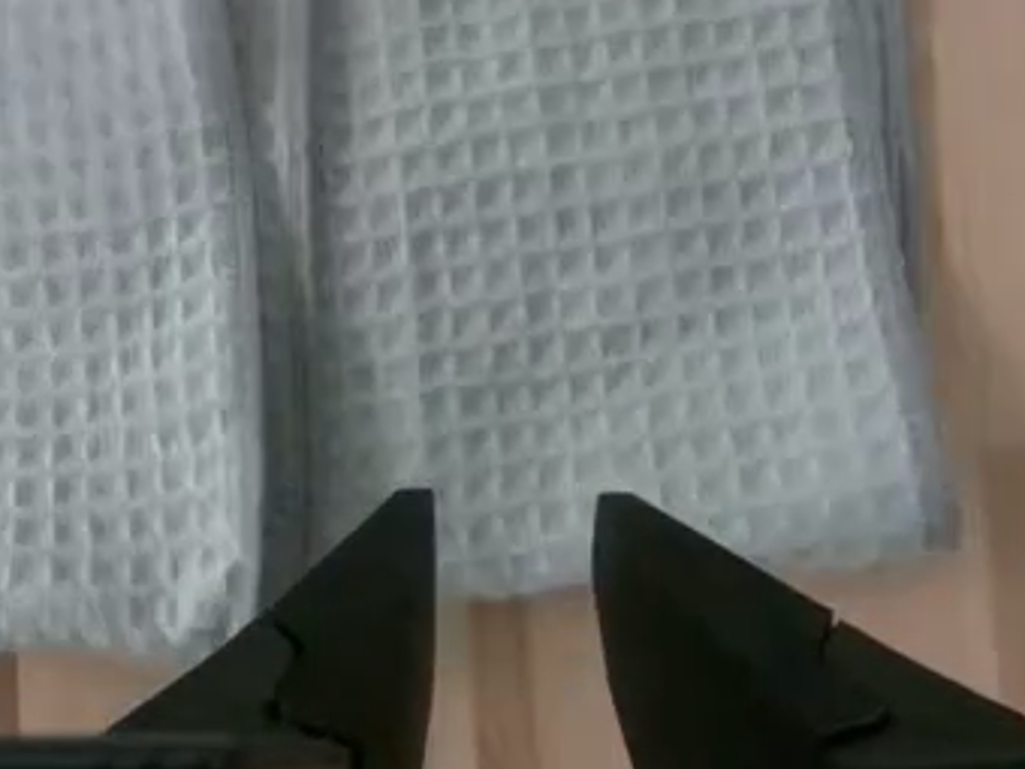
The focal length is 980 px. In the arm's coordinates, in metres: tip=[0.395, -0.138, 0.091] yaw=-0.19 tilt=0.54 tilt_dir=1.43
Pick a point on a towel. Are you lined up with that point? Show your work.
Towel: at (257, 224)
Where the gripper would land: (498, 558)
Error right in the picture ≈ -0.043 m
Error up in the picture ≈ 0.062 m
Picture right, in the arm's axes = (cos(yaw), sin(yaw)) = (cos(-0.19), sin(-0.19)) = (0.982, -0.189)
Picture up, in the arm's axes = (-sin(yaw), cos(yaw)) = (0.189, 0.982)
Move = error right × picture right + error up × picture up = -0.043 × (0.982, -0.189) + 0.062 × (0.189, 0.982) = (-0.031, 0.069) m
New position = tip + move = (0.395, -0.138) + (-0.031, 0.069) = (0.364, -0.069) m
Length of the move = √((-0.031)² + 0.069²) = 0.076 m
Lined up (within 0.02 m)? 0.076 ≥ 0.02, so no
